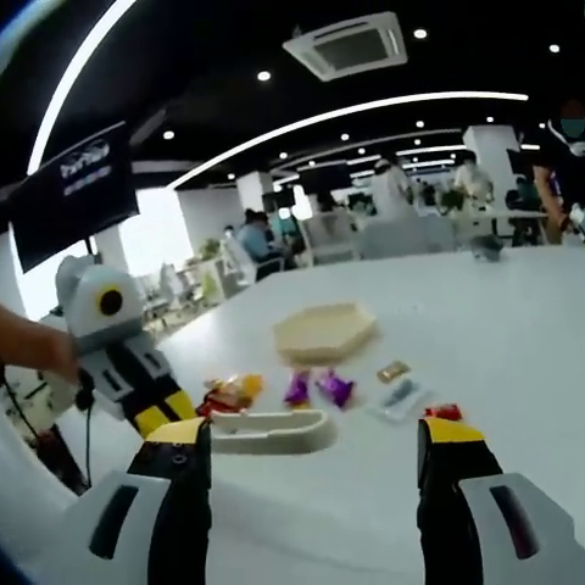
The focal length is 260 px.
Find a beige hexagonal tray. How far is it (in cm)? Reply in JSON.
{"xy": [323, 334], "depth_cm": 52.0}
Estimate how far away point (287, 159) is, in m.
5.534
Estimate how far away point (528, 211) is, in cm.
253.2
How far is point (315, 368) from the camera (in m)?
0.420
